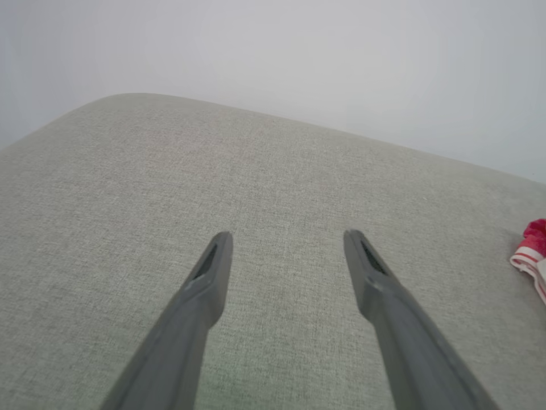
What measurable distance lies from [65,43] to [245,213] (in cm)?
56.8

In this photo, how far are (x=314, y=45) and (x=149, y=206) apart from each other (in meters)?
0.411

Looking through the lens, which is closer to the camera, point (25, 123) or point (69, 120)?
point (69, 120)

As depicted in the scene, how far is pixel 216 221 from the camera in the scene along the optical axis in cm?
22.2

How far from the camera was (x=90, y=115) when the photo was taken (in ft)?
1.147

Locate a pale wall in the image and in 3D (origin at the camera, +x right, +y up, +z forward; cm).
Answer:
(291,57), at (3.3, 26.7, 49.1)

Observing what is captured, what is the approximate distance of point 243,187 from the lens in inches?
10.07

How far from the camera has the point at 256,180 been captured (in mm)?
266

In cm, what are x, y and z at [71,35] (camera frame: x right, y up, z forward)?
(-37.5, 31.5, 51.5)

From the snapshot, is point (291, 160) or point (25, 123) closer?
point (291, 160)

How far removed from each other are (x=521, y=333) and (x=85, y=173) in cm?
36.2

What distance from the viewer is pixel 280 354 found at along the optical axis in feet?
0.525

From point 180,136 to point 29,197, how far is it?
14.8 cm

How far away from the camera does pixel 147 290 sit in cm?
17.7

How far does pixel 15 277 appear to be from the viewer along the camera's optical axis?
0.575ft

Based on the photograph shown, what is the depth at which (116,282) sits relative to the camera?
0.586 feet

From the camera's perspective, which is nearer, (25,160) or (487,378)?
(487,378)

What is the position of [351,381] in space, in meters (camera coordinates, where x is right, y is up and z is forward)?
(0.044, -0.098, 0.154)
